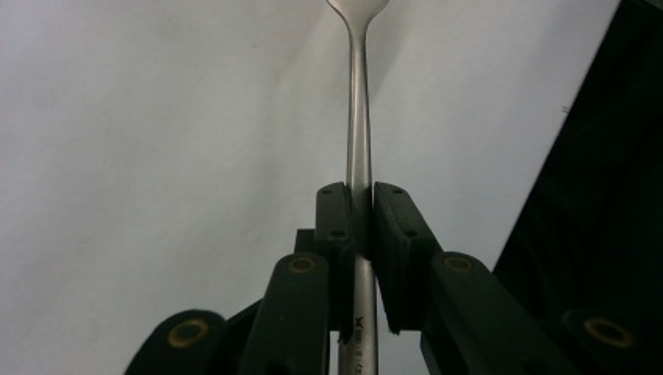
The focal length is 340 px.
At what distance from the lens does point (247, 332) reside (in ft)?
0.209

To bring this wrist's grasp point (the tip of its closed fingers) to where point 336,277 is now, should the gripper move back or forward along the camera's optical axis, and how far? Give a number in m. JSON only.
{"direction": "back", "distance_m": 0.041}

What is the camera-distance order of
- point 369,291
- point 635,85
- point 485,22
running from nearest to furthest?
point 369,291 → point 485,22 → point 635,85

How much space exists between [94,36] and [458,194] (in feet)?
0.567

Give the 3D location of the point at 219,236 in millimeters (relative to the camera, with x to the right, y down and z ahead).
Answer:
(-47, 21, 143)

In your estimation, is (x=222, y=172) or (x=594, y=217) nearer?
(x=222, y=172)

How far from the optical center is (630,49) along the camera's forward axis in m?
0.210

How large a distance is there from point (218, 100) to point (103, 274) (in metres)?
0.086

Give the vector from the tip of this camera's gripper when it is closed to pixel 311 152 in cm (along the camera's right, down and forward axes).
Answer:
(-1.8, -2.3, 3.6)

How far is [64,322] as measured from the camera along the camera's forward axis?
13.5 cm

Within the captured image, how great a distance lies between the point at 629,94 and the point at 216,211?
25.2 cm

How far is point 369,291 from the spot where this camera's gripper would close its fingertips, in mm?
31

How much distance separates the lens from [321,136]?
0.493 ft

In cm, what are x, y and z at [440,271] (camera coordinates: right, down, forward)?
(2.1, 1.6, 6.7)

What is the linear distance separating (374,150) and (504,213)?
0.222 feet

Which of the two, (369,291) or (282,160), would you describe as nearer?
(369,291)

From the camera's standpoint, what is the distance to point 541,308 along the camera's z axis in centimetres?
19.7

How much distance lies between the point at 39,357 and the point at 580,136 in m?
0.301

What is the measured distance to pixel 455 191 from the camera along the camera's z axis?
155 mm

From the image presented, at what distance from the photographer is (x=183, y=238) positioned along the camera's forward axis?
0.142 meters

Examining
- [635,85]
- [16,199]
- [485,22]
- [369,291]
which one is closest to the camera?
[369,291]

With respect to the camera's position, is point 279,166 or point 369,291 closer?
point 369,291

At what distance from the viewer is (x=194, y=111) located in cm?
14.5

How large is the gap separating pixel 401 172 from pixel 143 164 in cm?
11.1

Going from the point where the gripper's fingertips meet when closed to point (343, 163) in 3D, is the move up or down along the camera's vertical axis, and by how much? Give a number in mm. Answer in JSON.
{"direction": "up", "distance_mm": 18}

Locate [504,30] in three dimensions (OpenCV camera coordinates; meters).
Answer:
(0.084, -0.076, 0.163)

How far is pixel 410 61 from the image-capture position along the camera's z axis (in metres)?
0.157
